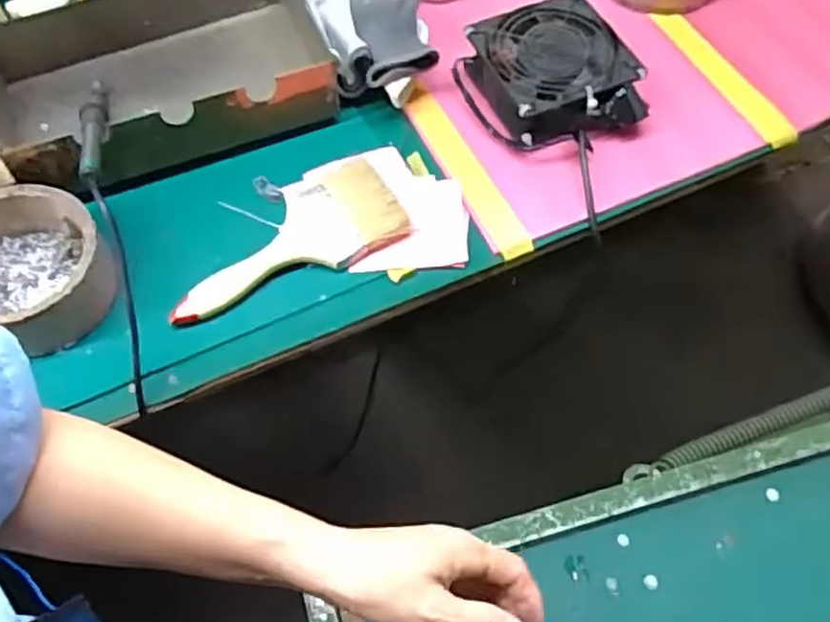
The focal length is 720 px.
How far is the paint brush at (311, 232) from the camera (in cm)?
56.9
